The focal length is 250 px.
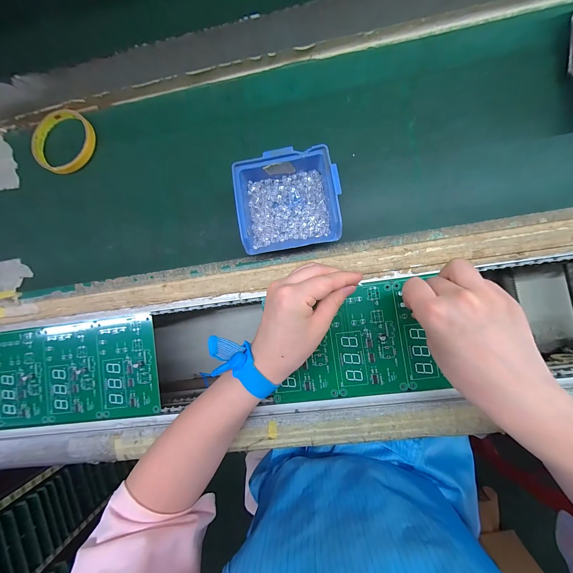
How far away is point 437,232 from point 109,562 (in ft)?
1.418

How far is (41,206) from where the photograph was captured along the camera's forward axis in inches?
13.36

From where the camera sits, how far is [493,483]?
32.79 inches

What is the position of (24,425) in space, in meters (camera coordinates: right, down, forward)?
(-0.352, 0.187, 0.335)

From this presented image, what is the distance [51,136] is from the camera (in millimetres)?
341

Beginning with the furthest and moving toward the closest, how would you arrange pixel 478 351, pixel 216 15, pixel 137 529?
1. pixel 216 15
2. pixel 137 529
3. pixel 478 351

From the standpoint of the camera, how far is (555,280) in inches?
14.39

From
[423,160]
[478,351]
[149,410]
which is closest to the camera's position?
[478,351]

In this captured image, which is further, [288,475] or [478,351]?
[288,475]

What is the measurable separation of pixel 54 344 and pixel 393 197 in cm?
47.3

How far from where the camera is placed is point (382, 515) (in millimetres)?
235

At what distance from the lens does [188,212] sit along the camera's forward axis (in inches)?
12.33

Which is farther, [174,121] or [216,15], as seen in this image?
[216,15]

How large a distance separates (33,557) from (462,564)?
813 millimetres

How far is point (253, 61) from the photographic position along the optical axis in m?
0.301

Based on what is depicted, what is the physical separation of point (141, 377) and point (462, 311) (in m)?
0.354

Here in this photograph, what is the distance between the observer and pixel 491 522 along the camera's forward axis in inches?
32.04

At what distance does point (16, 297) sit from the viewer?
1.082ft

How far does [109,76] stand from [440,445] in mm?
657

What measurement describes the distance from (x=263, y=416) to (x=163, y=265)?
0.217 meters

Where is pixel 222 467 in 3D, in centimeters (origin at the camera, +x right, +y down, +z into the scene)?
(-11.6, 33.0, 45.3)

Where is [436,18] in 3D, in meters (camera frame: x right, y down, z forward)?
(0.171, -0.305, 0.284)

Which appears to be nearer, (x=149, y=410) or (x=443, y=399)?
(x=443, y=399)
